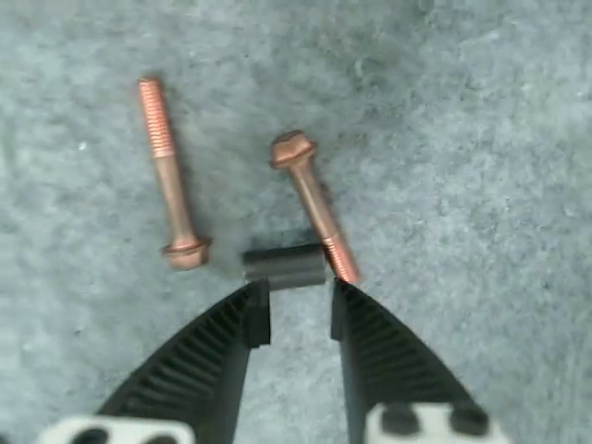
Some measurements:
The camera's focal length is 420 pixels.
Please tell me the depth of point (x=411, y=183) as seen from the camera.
18.6 cm
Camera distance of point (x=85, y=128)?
16.4 cm
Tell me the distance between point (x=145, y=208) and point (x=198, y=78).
5.7 cm
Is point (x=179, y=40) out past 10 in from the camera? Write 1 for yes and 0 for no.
0
